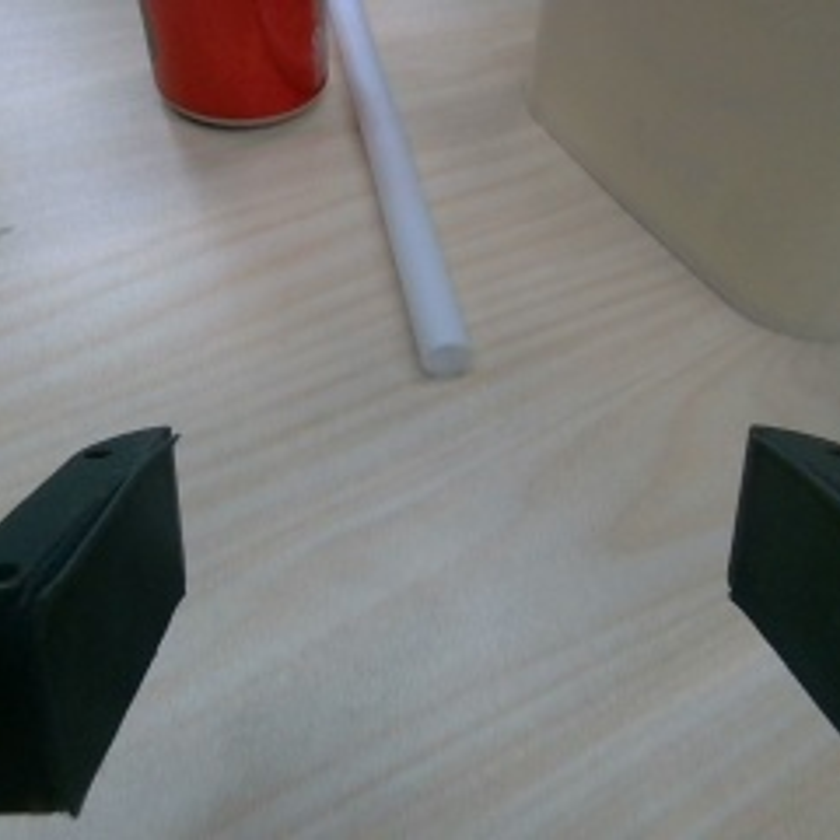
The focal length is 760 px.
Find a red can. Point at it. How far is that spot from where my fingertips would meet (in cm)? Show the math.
Where the fingertips would meet: at (467, 471), depth: about 11.4 cm
Red can: at (236, 47), depth: about 21.7 cm
Ahead = object depth - fingertip depth = 21.7 - 11.4 = 10.3 cm
Right of the fingertips: about -5.7 cm
Down from the fingertips: about -11.4 cm
Straight-line distance = sqrt(ahead^2 + right^2 + down^2) = sqrt(10.3^2 + (-5.7)^2 + (-11.4)^2) = 16.4 cm
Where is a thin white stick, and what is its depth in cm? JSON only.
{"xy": [442, 334], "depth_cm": 18.6}
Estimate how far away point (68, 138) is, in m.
0.232
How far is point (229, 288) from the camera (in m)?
0.200
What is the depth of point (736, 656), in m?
0.152
